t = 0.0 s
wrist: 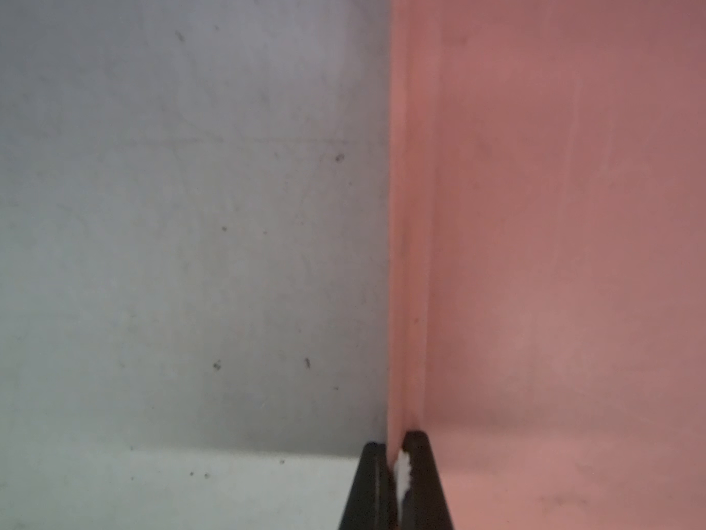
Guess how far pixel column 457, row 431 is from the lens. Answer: 94 mm.
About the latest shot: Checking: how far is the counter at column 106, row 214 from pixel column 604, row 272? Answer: 113 mm.
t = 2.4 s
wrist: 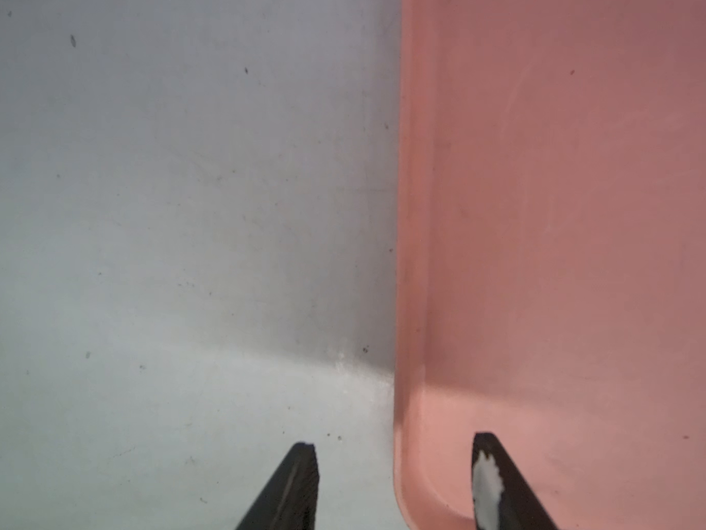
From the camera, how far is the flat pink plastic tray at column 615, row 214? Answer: 98 mm.
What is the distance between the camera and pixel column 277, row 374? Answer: 133 mm.
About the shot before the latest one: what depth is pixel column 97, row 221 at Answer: 81 mm.
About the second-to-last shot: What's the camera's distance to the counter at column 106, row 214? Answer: 81 mm.
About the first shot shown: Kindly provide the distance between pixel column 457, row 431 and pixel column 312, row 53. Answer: 93 mm.
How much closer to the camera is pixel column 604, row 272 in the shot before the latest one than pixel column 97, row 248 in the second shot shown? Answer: 59 mm.
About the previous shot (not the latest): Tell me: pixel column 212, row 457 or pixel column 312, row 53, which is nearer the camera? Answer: Pixel column 312, row 53.
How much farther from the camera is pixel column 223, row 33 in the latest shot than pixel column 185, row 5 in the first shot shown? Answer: 45 mm.
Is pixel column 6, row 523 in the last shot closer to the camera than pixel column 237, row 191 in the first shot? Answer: No.
